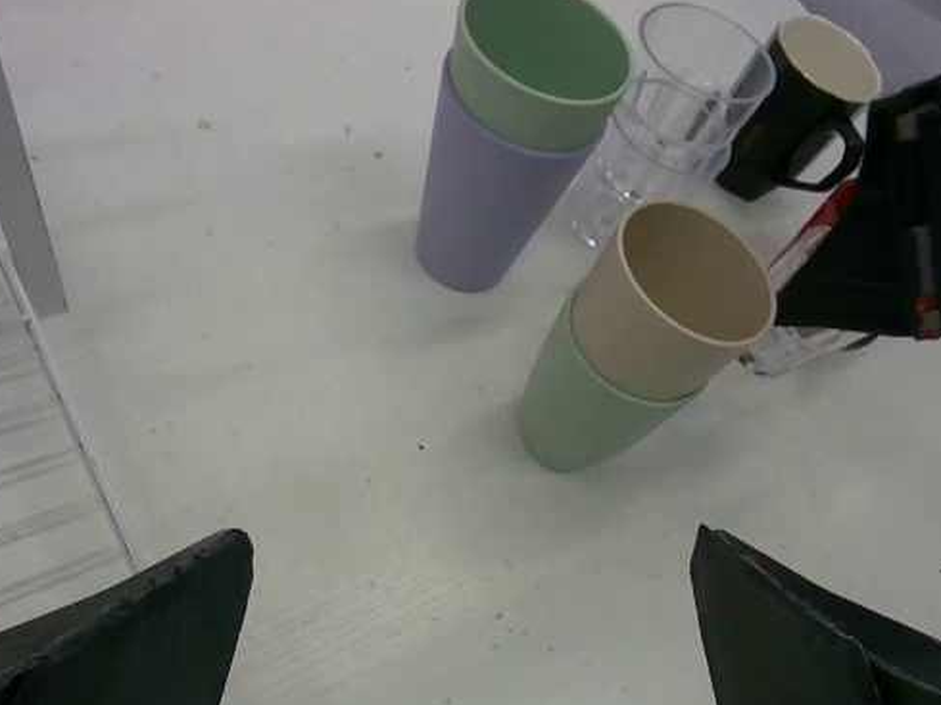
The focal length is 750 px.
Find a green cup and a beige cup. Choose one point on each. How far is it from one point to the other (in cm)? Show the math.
Green cup: pixel (542, 62), depth: about 38.9 cm
Beige cup: pixel (675, 296), depth: about 36.8 cm
Difference across the image: about 14.3 cm
Depth difference = 38.9 - 36.8 = 2.1 cm
Distance = sqrt(difference across the image^2 + depth difference^2) = sqrt(14.3^2 + 2.1^2) = 14.5 cm
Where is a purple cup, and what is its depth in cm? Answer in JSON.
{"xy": [490, 187], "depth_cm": 37.5}
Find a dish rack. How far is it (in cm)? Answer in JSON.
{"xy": [4, 529], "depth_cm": 32.8}
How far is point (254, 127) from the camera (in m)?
0.469
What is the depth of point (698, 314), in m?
0.363
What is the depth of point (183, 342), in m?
0.392
